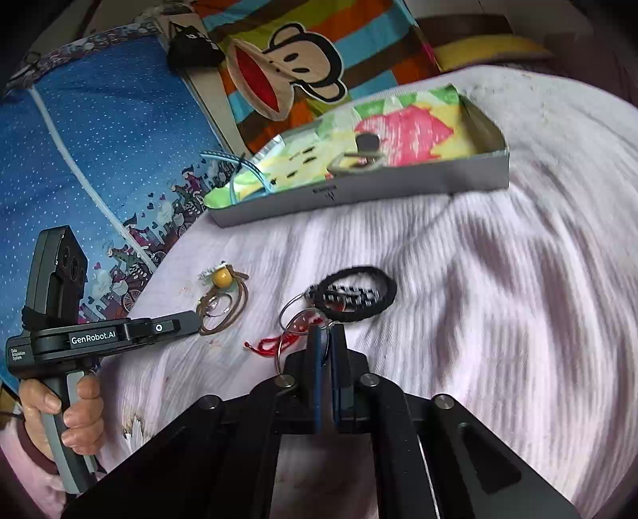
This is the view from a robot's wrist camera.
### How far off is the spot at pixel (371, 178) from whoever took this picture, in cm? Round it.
19

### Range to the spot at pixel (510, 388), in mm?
73

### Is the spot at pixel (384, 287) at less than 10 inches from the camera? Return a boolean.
true

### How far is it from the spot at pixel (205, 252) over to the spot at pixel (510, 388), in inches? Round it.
12

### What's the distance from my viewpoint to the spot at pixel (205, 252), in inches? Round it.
11

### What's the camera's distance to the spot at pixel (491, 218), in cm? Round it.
13

